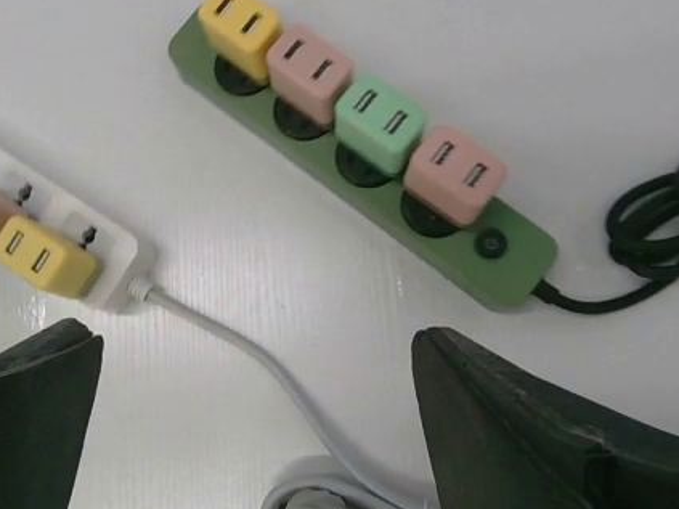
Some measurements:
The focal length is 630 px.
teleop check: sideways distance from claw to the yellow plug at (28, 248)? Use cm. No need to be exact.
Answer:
left by 12 cm
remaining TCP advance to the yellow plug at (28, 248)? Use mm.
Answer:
approximately 127 mm
